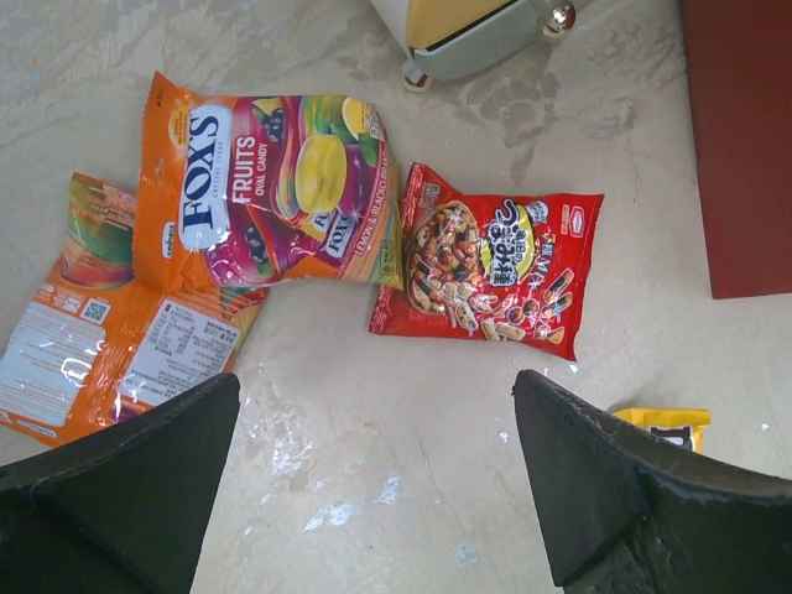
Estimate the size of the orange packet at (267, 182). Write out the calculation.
Actual size: about 15.7 cm
Endpoints: (140, 182), (397, 182)
Size in pixels = 397 - 140 = 257 px
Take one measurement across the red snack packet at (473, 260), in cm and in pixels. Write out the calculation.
Actual size: about 12.3 cm
Endpoints: (405, 249), (584, 280)
Size in pixels = sqrt((584 - 405)^2 + (280 - 249)^2) = 182 px
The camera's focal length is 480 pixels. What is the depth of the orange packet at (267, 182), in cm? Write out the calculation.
Distance = focal length * actual size / size in pixels = 480 * 15.7 / 257 = 29.3 cm
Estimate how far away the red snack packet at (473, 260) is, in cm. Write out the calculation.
Distance = focal length * actual size / size in pixels = 480 * 12.3 / 182 = 32.4 cm
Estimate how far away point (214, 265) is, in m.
0.291
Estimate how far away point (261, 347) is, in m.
0.322
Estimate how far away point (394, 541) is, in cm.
32.6
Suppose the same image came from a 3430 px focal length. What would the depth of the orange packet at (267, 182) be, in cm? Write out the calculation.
Distance = focal length * actual size / size in pixels = 3430 * 15.7 / 257 = 209.5 cm
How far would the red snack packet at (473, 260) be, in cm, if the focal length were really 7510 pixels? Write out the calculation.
Distance = focal length * actual size / size in pixels = 7510 * 12.3 / 182 = 507.5 cm
